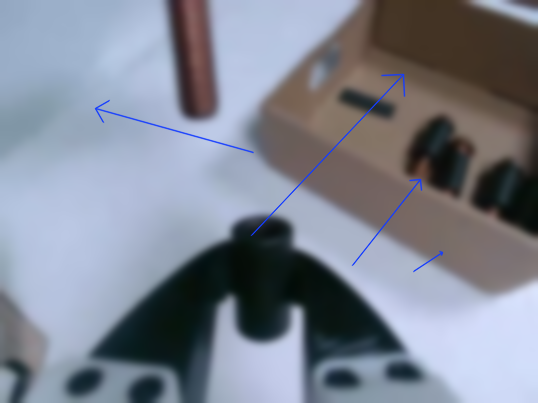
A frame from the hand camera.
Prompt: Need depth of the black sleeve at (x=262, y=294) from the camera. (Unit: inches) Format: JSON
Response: {"value_in": 5.0}

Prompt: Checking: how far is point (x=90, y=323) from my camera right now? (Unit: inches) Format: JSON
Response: {"value_in": 9.4}

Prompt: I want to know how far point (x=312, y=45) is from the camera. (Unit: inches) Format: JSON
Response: {"value_in": 14.9}

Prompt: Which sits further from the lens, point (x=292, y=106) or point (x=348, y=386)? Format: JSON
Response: {"value": "point (x=292, y=106)"}

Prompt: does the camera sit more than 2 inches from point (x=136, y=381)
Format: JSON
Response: {"value": true}

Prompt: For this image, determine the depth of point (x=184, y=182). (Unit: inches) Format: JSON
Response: {"value_in": 11.6}

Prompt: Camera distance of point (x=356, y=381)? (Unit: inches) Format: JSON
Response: {"value_in": 3.0}

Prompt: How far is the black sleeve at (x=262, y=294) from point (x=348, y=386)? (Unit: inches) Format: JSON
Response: {"value_in": 2.2}

